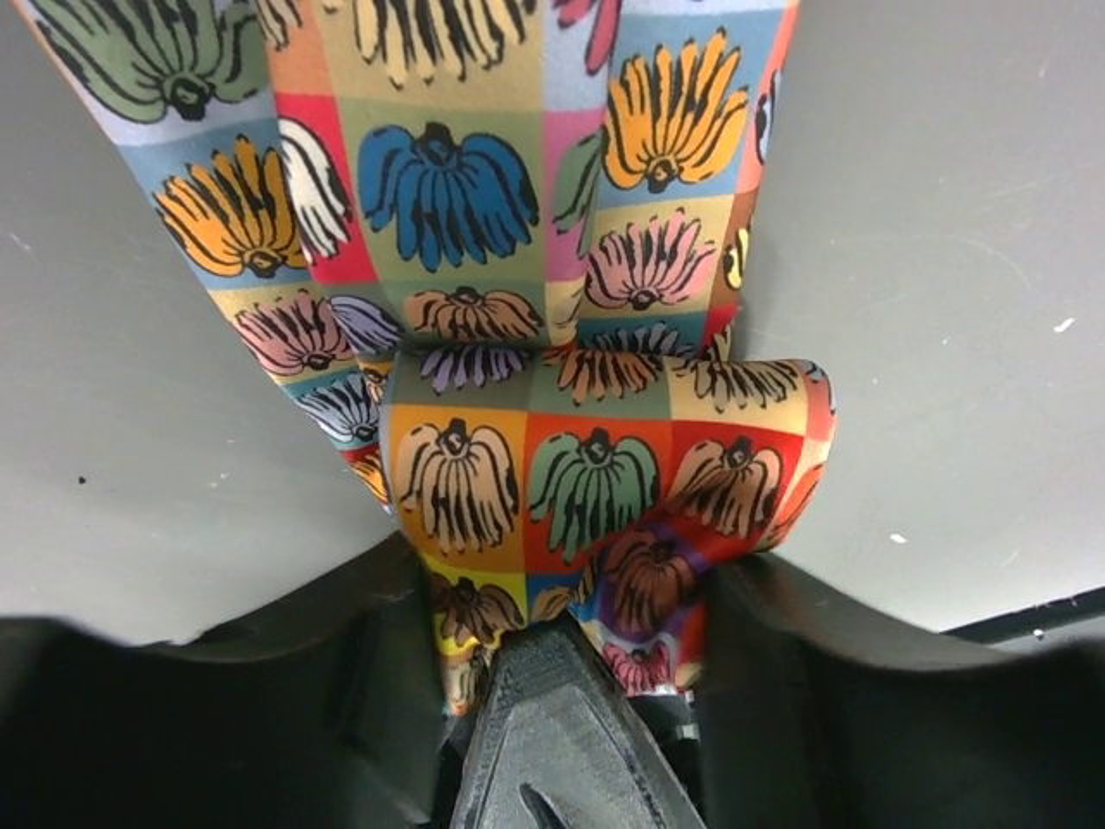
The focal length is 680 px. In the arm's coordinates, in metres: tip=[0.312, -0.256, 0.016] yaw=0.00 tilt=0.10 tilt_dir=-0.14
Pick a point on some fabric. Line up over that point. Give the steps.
Fabric: pixel (461, 216)
Spot straight below the gripper: (565, 502)
Gap right in the image ≈ -0.012 m
Gap up in the image ≈ 0.085 m
Image right, in the arm's axes = (cos(yaw), sin(yaw)) = (cos(0.00), sin(0.00)) = (1.000, 0.000)
Image up, in the arm's axes = (-sin(yaw), cos(yaw)) = (0.000, 1.000)
Move = gap right * image right + gap up * image up = -0.012 * (1.000, 0.000) + 0.085 * (0.000, 1.000) = (-0.012, 0.085) m
New position = tip + move = (0.312, -0.256) + (-0.012, 0.085) = (0.300, -0.171) m
Length of the move = sqrt((-0.012)^2 + 0.085^2) = 0.086 m
Lined up already (within 0.02 m)? 0.086 >= 0.02, so no
